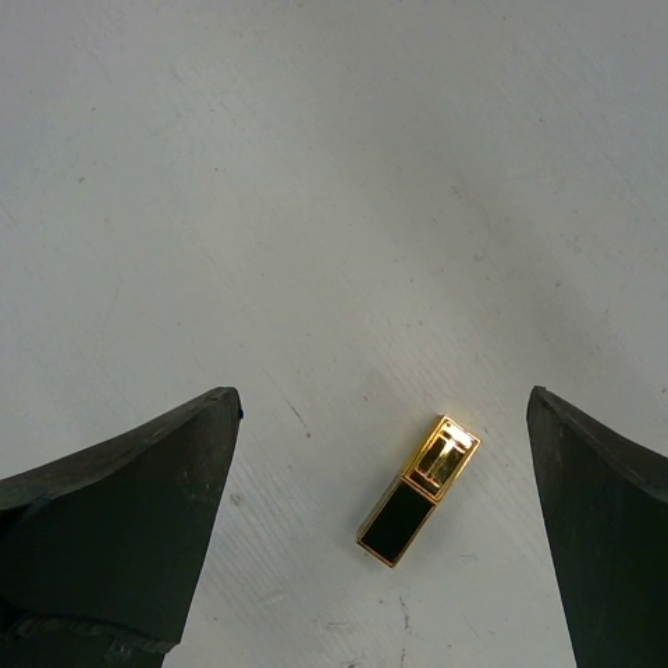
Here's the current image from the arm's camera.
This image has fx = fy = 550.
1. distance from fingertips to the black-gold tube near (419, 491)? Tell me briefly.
I estimate 12.5 cm.
